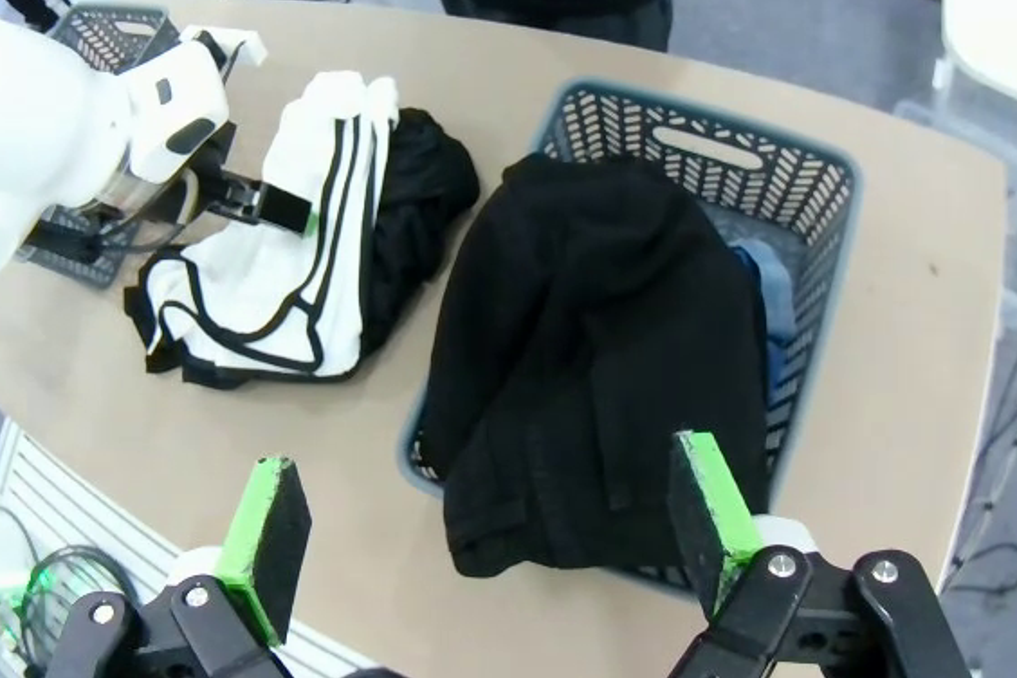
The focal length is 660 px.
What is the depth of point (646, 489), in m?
0.309
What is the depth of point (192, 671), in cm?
8.7
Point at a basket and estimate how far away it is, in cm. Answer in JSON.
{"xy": [779, 188], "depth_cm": 46.5}
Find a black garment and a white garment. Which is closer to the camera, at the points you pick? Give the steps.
Black garment: pixel (603, 321), depth ≈ 34.7 cm
White garment: pixel (255, 278), depth ≈ 52.5 cm
Depths: 34.7 < 52.5
Answer: black garment
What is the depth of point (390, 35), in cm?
65.8
